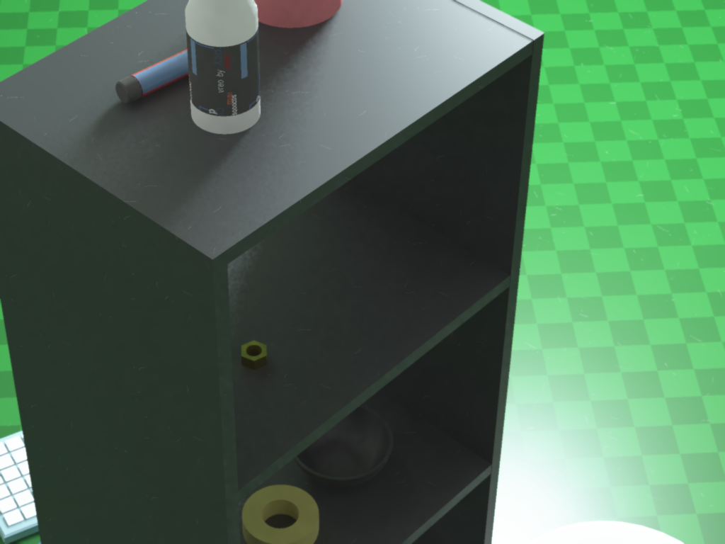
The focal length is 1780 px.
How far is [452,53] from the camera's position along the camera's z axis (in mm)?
1270

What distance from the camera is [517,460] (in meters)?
1.920

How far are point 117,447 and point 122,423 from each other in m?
0.035

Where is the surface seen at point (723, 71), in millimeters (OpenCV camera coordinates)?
(497, -276, 2451)

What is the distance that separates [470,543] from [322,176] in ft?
2.046

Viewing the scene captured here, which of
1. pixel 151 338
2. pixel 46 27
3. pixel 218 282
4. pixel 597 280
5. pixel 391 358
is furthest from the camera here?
pixel 46 27

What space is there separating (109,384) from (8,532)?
58.4cm

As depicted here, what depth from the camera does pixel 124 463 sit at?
1.344 meters

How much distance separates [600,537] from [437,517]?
1.063 feet

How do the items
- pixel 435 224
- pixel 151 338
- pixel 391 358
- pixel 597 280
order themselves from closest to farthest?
pixel 151 338, pixel 391 358, pixel 435 224, pixel 597 280

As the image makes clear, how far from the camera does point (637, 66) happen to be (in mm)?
2458

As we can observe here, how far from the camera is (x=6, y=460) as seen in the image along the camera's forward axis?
1887 millimetres

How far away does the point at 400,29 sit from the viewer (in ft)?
4.236

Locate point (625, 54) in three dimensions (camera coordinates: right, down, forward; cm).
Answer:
(36.6, -30.2, 247.7)

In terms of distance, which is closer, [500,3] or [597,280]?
[597,280]

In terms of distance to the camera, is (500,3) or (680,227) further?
(500,3)

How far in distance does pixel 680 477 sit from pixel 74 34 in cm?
109.6

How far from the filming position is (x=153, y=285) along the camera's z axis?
117.2 centimetres

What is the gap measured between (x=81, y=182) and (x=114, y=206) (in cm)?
3.2

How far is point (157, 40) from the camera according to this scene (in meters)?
1.276

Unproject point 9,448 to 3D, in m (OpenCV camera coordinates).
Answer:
(-0.377, 0.188, 1.899)

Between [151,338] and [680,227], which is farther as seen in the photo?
[680,227]

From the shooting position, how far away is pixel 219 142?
1.190 m
